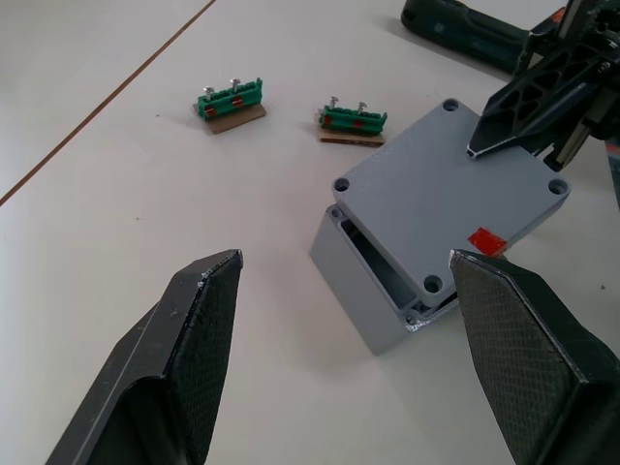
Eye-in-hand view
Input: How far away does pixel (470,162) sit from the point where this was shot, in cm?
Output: 16.7 centimetres
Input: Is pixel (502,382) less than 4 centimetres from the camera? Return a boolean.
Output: False
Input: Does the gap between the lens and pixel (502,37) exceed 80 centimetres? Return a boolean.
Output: False
